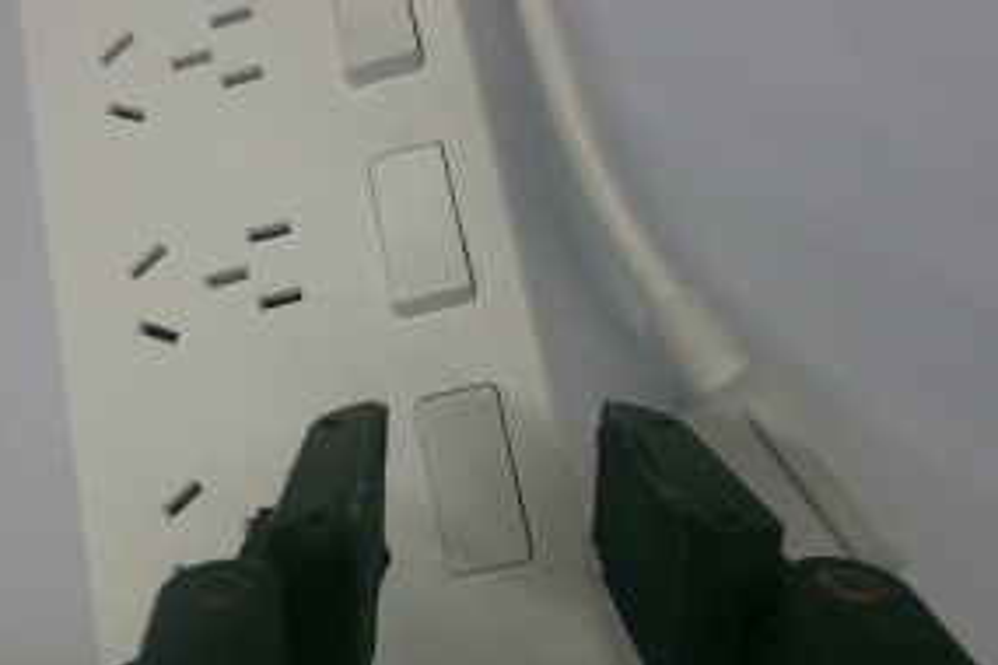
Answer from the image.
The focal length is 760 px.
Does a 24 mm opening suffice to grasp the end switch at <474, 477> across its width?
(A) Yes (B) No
A
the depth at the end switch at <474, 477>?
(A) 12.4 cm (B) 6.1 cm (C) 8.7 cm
A
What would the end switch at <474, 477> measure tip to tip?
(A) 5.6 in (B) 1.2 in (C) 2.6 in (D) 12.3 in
B
